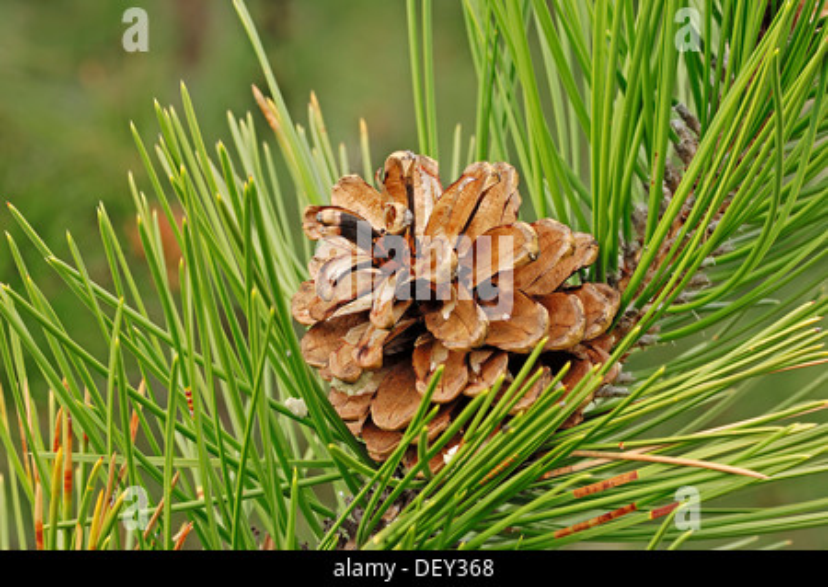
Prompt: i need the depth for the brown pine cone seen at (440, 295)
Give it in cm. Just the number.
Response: 24.9

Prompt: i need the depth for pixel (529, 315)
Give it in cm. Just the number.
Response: 25.0

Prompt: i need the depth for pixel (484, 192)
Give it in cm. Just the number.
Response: 25.3

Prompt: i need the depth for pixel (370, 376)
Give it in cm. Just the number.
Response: 25.6

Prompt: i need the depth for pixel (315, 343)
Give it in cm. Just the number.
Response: 25.8

